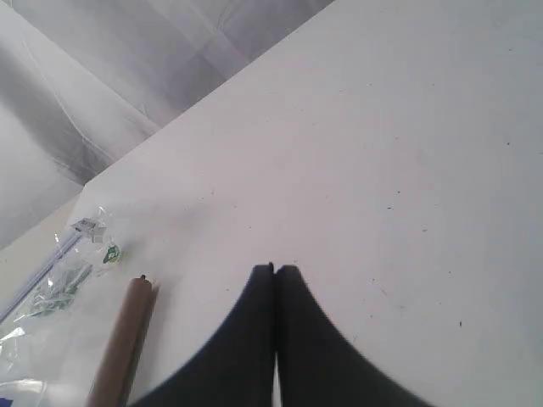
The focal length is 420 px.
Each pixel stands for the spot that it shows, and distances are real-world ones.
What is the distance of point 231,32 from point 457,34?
460 mm

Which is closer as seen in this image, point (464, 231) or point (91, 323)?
point (464, 231)

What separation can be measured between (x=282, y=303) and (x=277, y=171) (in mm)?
344

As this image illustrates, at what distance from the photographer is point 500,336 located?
20.4 centimetres

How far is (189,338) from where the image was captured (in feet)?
1.144

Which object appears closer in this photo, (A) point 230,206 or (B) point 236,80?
(A) point 230,206

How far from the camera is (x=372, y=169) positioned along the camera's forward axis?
0.341 m

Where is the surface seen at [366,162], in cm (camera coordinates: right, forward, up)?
(8.1, 35.1, 1.9)

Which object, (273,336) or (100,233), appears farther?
(100,233)

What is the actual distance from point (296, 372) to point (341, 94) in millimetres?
413

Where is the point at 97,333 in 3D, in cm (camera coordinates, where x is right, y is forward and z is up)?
(-18.5, 45.0, -15.9)

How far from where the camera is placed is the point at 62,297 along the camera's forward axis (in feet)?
1.868

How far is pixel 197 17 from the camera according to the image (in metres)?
0.735

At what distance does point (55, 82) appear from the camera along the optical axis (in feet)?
2.538

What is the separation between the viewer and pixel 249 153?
500mm

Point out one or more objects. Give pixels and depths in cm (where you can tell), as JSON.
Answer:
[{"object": "crumpled clear plastic bag", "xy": [59, 284]}, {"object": "brown rod", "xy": [123, 344], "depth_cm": 35.9}]

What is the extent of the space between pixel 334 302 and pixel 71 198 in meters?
0.797

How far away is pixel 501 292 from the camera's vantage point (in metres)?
0.216
